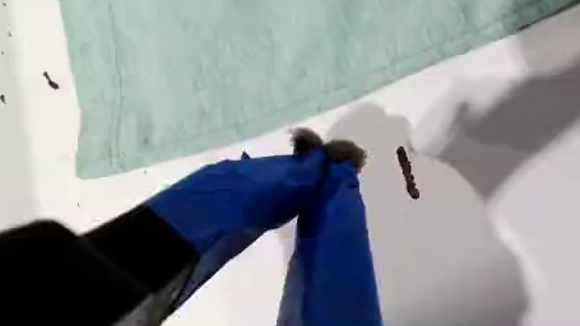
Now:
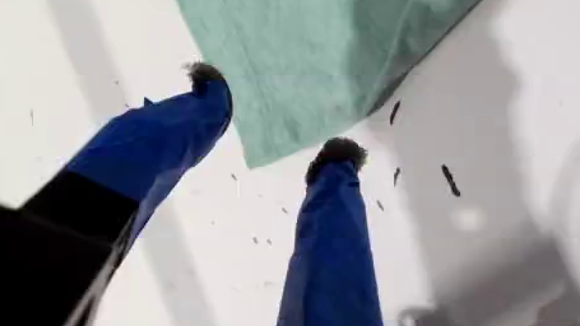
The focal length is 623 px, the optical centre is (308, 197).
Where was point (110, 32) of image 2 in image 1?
out of view
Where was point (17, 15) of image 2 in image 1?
out of view
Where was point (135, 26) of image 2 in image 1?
out of view
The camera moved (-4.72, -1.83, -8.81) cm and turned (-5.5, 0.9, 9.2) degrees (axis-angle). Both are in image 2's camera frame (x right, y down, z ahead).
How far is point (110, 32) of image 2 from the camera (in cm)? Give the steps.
Match in image 1: out of view, so can't triangulate
Depth by eye ≈ 33.9 cm
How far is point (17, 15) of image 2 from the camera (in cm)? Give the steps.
Match in image 1: out of view, so can't triangulate
Depth by eye ≈ 36.4 cm
